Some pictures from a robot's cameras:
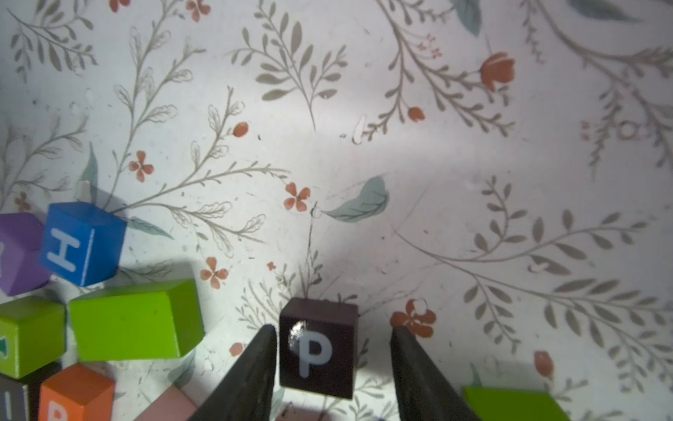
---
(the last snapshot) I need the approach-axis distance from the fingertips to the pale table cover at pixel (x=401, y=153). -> 1.2 in
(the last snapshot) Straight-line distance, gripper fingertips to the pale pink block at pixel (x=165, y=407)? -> 3.6 in
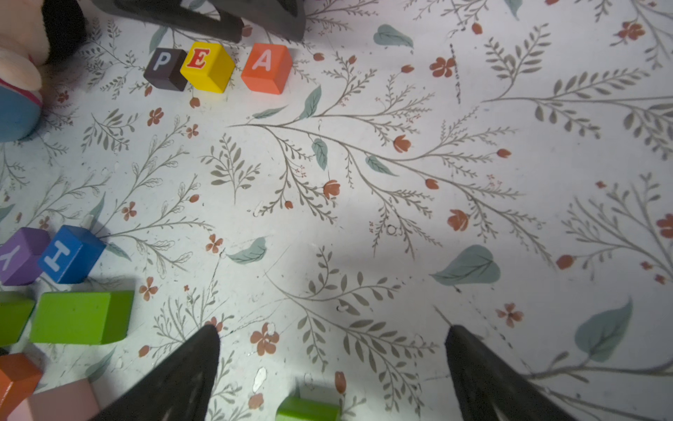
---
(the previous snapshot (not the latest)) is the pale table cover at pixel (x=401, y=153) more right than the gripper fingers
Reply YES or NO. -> YES
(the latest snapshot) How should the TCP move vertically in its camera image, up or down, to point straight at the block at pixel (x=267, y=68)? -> up
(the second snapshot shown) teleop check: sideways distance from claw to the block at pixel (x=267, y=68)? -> left by 2.0 in
